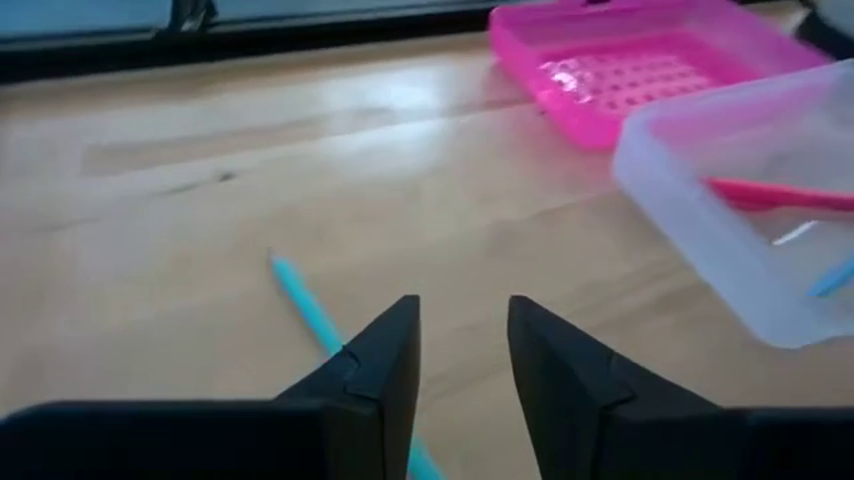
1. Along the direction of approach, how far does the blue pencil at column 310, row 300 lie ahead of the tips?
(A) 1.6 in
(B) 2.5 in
(B) 2.5 in
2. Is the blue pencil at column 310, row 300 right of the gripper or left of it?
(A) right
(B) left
(B) left
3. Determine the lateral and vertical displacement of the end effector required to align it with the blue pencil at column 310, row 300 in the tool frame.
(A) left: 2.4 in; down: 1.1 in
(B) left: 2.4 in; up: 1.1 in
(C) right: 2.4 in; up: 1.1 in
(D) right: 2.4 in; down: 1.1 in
(A) left: 2.4 in; down: 1.1 in
